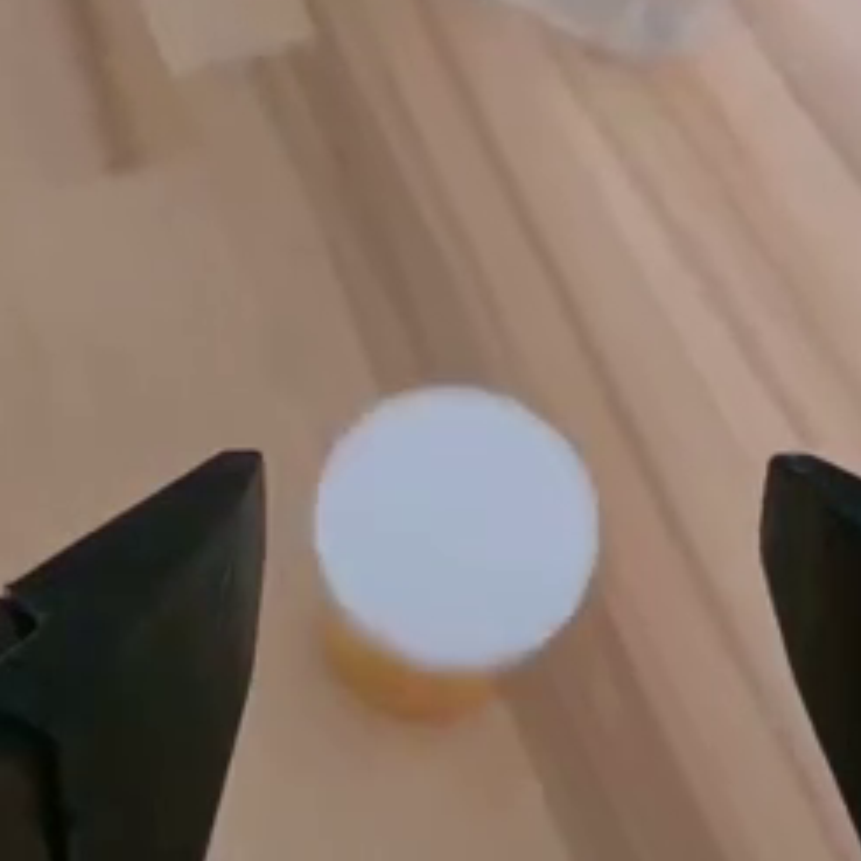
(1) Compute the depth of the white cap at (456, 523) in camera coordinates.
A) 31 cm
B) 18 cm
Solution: B
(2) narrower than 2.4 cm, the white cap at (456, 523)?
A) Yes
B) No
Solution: B
